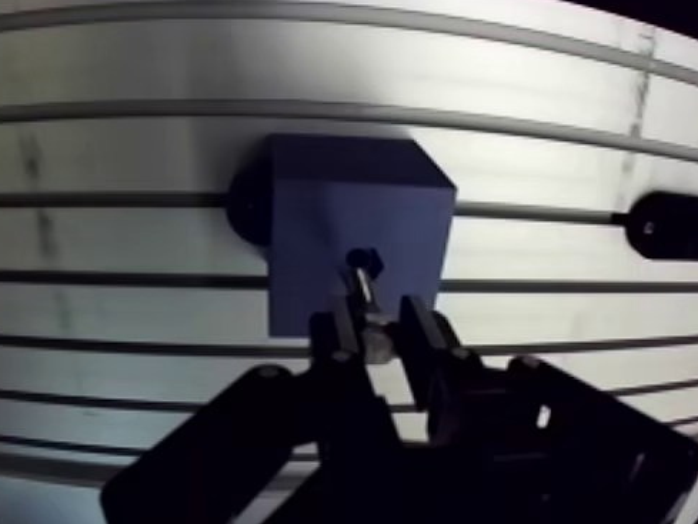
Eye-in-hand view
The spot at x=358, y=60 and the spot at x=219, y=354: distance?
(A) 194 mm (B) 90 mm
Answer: (A) 194 mm
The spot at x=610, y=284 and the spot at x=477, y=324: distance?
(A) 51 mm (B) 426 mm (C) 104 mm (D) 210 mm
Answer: (C) 104 mm
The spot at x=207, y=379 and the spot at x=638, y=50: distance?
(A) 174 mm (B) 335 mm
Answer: (B) 335 mm
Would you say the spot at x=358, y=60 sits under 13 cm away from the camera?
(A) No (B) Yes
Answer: (A) No
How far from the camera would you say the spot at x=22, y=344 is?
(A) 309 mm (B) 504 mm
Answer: (A) 309 mm
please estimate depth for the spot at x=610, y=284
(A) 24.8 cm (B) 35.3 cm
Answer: (B) 35.3 cm
